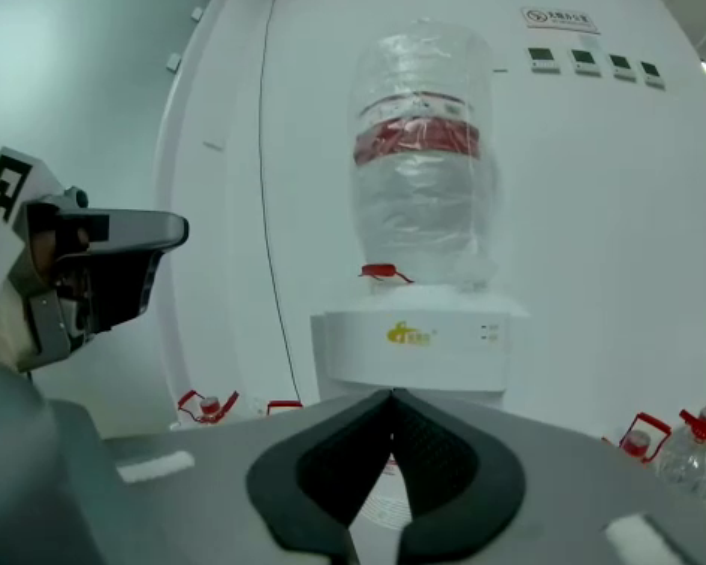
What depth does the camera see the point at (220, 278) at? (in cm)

84.7 cm.

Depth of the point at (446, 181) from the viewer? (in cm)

28.2 cm.

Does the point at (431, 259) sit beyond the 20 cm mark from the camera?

Yes.

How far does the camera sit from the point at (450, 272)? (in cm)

31.3 cm.

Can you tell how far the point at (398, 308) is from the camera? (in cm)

28.2 cm.

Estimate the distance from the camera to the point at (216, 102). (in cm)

75.1 cm.

